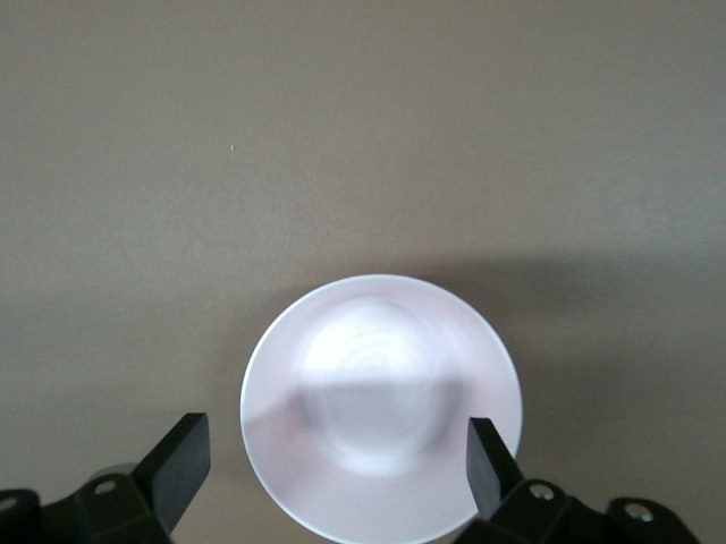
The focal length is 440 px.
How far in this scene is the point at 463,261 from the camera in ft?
0.75

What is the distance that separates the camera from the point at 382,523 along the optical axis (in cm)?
20.4

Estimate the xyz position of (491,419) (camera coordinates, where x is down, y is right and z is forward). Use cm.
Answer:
(6.6, 5.8, 20.3)

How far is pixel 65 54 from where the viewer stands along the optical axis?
0.23 metres

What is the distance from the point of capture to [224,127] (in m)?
0.23

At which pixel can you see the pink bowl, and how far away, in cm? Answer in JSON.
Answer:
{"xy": [380, 401], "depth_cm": 23.0}

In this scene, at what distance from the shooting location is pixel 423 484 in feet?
0.71

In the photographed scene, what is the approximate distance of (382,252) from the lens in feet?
0.75

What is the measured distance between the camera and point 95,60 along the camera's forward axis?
0.23m

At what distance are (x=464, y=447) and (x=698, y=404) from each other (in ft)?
0.42

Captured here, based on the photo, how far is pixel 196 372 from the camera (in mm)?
234

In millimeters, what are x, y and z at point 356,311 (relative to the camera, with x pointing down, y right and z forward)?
(17, -5, 224)

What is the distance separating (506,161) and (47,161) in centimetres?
24.2

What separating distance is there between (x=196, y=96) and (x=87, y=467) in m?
0.21

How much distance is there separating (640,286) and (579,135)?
8.5 centimetres
